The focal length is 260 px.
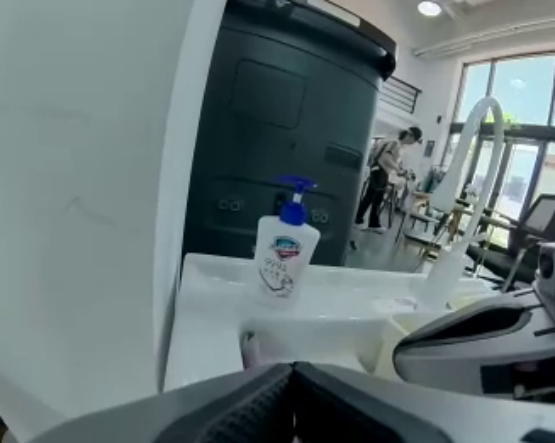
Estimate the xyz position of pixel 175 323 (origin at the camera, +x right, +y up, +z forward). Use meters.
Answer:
(-0.101, -0.100, 0.233)

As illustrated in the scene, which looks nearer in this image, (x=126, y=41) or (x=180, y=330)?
(x=126, y=41)

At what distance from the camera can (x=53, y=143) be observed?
0.12m

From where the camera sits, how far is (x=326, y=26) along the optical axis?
475 millimetres

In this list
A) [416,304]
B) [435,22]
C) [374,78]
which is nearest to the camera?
[416,304]

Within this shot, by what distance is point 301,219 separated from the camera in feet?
0.99

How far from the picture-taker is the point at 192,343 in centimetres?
21.7

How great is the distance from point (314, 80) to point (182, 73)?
47.5cm

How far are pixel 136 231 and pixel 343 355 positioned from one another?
1.050ft

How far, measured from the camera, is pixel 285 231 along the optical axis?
11.62 inches

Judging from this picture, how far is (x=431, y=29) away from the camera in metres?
4.87

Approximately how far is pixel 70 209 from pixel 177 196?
4.42 inches

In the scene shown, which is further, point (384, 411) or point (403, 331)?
point (403, 331)

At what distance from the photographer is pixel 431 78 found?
17.866 feet

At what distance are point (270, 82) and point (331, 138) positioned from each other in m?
0.19

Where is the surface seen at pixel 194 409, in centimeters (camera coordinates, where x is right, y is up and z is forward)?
(-2.4, -5.4, 6.1)

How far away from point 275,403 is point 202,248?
20.37 inches

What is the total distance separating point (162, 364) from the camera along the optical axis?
0.683 ft

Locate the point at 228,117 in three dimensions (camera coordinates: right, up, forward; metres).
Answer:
(-0.103, 0.216, 0.511)

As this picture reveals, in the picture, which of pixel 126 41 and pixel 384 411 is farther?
pixel 126 41

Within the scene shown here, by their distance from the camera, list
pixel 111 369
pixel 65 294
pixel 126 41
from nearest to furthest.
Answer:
pixel 126 41 → pixel 65 294 → pixel 111 369

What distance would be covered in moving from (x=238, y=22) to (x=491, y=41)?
6.57 metres

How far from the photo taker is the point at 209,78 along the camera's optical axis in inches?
19.03
